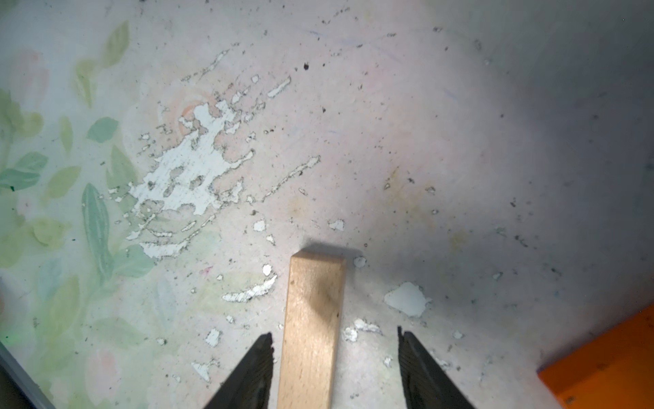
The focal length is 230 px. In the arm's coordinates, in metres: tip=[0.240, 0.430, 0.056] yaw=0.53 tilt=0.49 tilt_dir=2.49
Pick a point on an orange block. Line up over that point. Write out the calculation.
Orange block: at (593, 368)
Spot straight below the gripper: (341, 314)
Error right in the image ≈ 0.116 m
Error up in the image ≈ -0.016 m
Image right, in the arm's axes = (cos(yaw), sin(yaw)) = (cos(0.53), sin(0.53)) = (0.863, 0.506)
Image up, in the arm's axes = (-sin(yaw), cos(yaw)) = (-0.506, 0.863)
Move = error right · image right + error up · image up = 0.116 · (0.863, 0.506) + (-0.016) · (-0.506, 0.863) = (0.108, 0.045) m
Target = tip + move = (0.240, 0.430) + (0.108, 0.045) = (0.348, 0.475) m
Distance to move = √(0.108² + 0.045²) = 0.117 m
Lined up before the move (within 0.02 m)? 0.117 ≥ 0.02, so no
